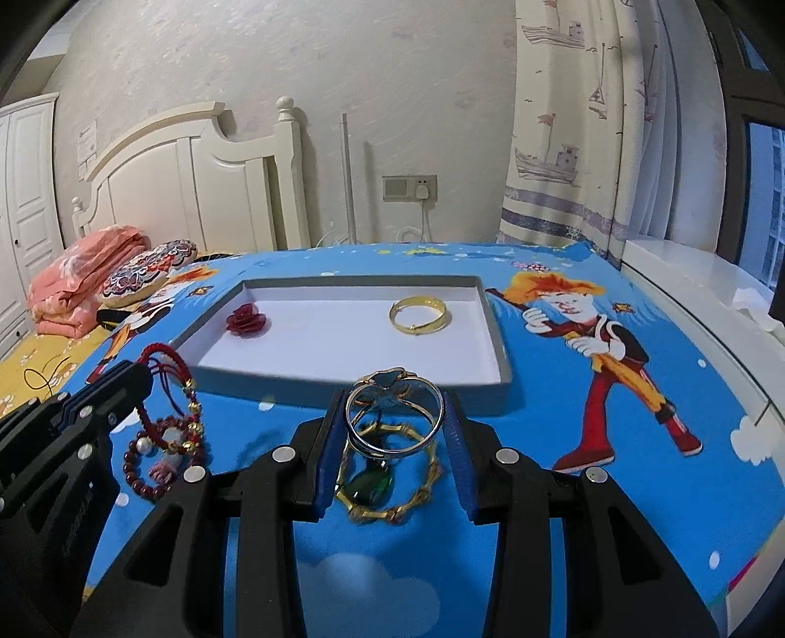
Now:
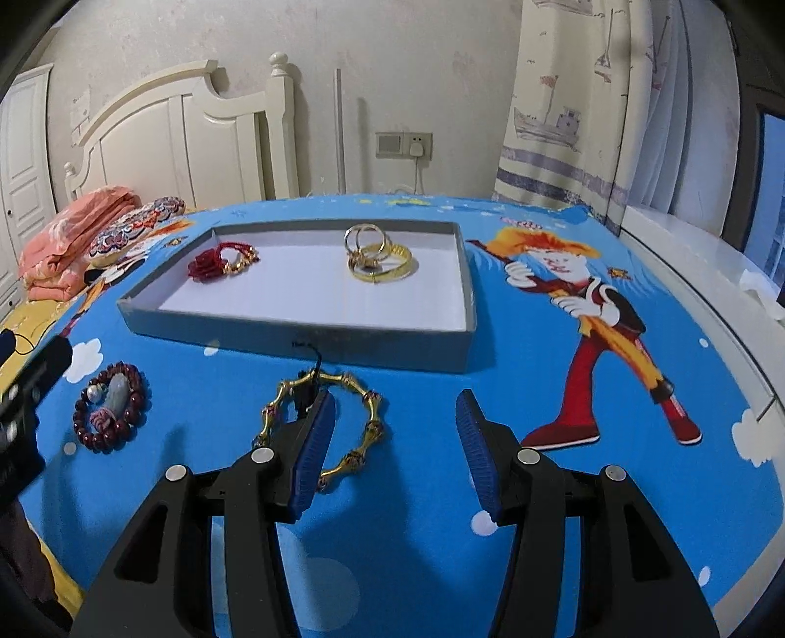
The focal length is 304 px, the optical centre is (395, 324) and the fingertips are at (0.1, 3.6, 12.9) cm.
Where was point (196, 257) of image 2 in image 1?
[235, 312]
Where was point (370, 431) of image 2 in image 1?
[433, 470]
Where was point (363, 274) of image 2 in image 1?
[404, 327]
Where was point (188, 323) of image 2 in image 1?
[238, 379]
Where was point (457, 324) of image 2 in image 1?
[492, 375]
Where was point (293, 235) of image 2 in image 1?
[326, 290]
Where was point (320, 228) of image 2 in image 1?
[351, 284]
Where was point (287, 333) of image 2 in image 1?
[344, 390]
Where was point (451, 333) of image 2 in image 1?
[491, 384]
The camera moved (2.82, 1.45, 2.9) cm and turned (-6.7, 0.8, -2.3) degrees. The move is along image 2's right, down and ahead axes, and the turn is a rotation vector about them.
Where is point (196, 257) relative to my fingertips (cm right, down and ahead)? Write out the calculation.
In image 1: (235, 312)
Lens distortion: too large to triangulate
Depth by eye ≈ 25.7 cm
Right of the camera ≈ -20.3 cm
Down from the camera ≈ -6.8 cm
Offset = (right, down, depth) − fingertips = (-20.3, -6.8, 25.7) − (0.1, 3.6, 12.9) = (-20.4, -10.4, 12.8) cm
Would the fingertips close on that exact spot? no
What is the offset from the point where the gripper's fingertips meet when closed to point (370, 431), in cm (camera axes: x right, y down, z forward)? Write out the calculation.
In image 1: (433, 470)
Lens distortion: too large to triangulate
Depth by eye ≈ 13.9 cm
Right of the camera ≈ -1.2 cm
Down from the camera ≈ 5.1 cm
Offset = (right, down, depth) − fingertips = (-1.2, 5.1, 13.9) − (0.1, 3.6, 12.9) = (-1.3, 1.5, 1.0) cm
Would the fingertips close on that exact spot? maybe
